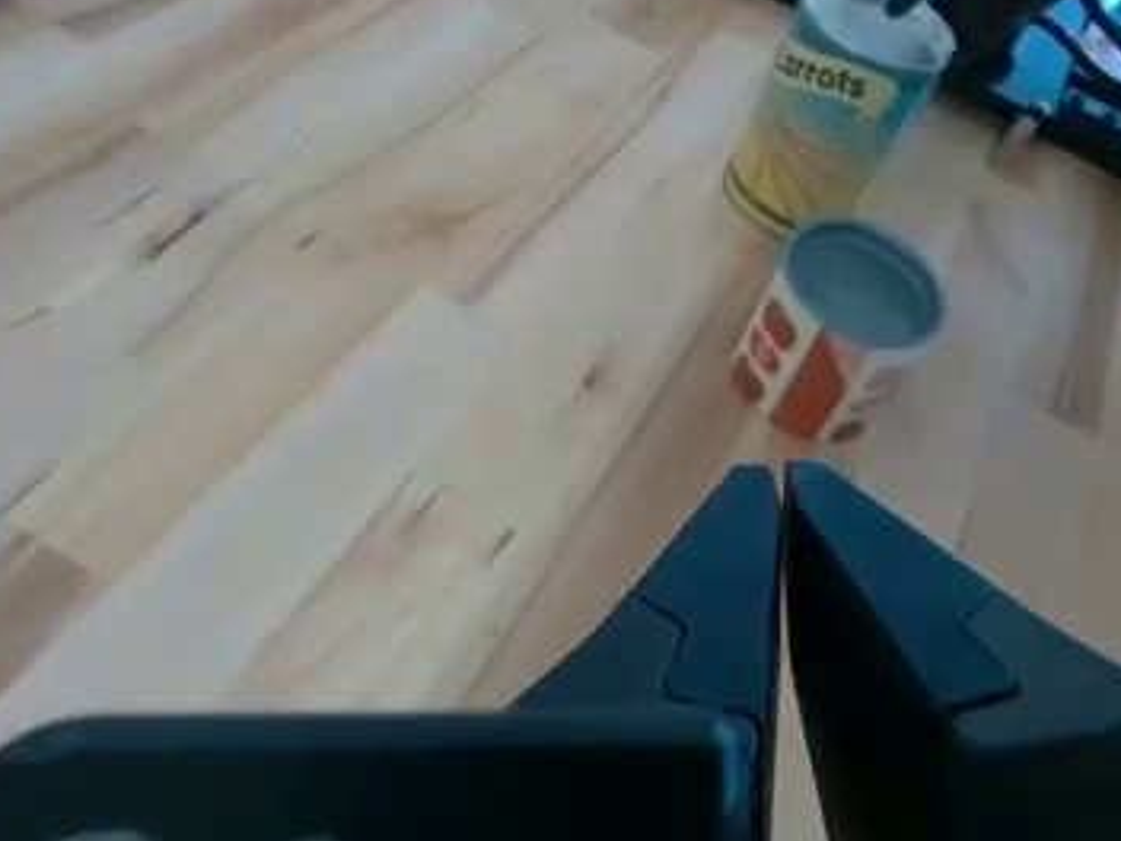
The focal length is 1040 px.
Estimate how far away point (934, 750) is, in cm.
6.0
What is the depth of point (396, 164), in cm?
42.2
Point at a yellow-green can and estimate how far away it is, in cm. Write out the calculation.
Location: (858, 62)
Edges: (768, 77), (896, 141)
Apparent span = sqrt((896 - 768)^2 + (141 - 77)^2) = 143 px
Physical span ≈ 5.9 cm
Distance = focal length * physical span / apparent span = 1040 * 5.9 / 143 = 42.9 cm
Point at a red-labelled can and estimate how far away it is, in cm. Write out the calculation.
Location: (851, 313)
Edges: (790, 432), (890, 233)
Apparent span = sqrt((890 - 790)^2 + (432 - 233)^2) = 223 px
Physical span ≈ 8.3 cm
Distance = focal length * physical span / apparent span = 1040 * 8.3 / 223 = 38.7 cm
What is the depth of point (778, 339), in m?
0.370
